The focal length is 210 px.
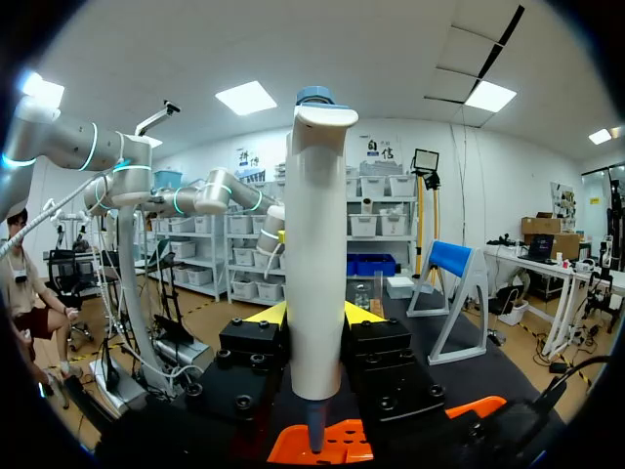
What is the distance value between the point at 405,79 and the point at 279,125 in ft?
6.579

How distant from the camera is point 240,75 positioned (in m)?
1.645

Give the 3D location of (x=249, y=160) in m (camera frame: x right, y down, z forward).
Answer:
(-1.068, -1.081, 3.059)

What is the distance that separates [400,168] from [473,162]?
1223mm

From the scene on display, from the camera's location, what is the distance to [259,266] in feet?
8.104

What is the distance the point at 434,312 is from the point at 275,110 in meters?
2.859

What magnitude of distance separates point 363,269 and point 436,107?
7.596ft

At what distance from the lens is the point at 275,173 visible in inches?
95.03

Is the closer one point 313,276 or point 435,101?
point 313,276

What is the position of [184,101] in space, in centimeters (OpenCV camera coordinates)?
(-170.7, -164.1, 187.3)

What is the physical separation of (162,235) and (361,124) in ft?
12.639

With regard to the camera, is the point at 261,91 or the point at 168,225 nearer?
the point at 261,91

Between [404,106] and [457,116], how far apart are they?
870 mm

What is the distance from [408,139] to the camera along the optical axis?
250.7 centimetres

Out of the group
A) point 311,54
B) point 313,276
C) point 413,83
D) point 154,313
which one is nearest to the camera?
point 313,276

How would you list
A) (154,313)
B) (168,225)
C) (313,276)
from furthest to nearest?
(168,225) > (154,313) > (313,276)

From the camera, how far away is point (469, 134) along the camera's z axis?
2282 millimetres

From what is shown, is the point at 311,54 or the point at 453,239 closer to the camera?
the point at 311,54

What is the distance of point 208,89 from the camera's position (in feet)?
5.814

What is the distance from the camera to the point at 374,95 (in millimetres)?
2053

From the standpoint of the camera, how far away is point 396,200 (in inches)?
81.42

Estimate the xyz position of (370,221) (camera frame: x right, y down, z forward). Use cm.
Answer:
(55.4, -7.2, 205.9)

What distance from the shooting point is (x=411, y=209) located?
2.373 metres
